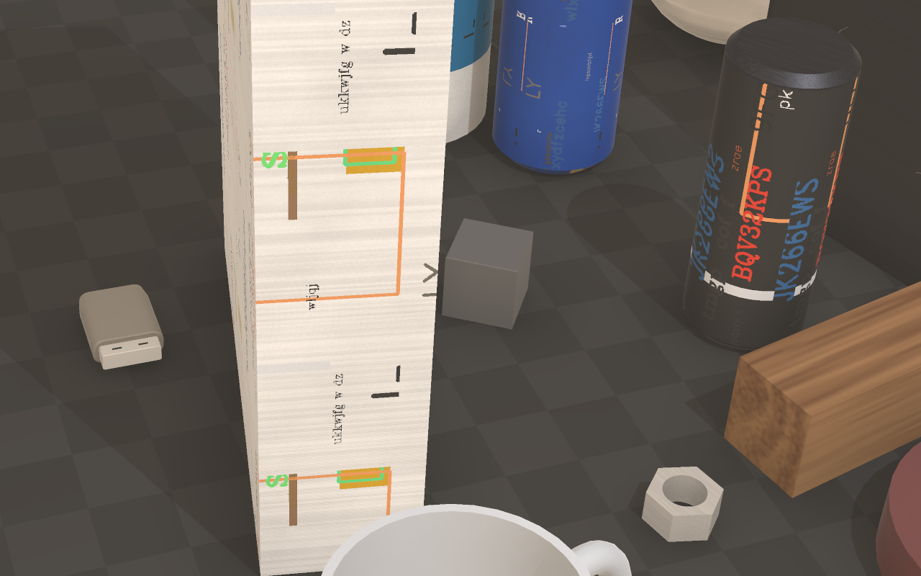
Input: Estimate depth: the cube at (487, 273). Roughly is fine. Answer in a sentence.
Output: Relative to the camera, the cube at (487, 273) sits at a depth of 721mm.
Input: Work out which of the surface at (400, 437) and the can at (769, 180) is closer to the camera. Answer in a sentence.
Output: Of the surface at (400, 437) and the can at (769, 180), nearest the camera position is the surface at (400, 437).
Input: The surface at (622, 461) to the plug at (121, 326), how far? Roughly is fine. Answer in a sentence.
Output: The distance separating the surface at (622, 461) and the plug at (121, 326) is roughly 210mm.
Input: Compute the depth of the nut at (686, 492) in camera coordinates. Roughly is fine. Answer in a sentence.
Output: Seen from the camera, the nut at (686, 492) lies at a depth of 653mm.
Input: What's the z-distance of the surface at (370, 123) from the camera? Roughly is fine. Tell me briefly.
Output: The surface at (370, 123) sits 507mm from the camera.
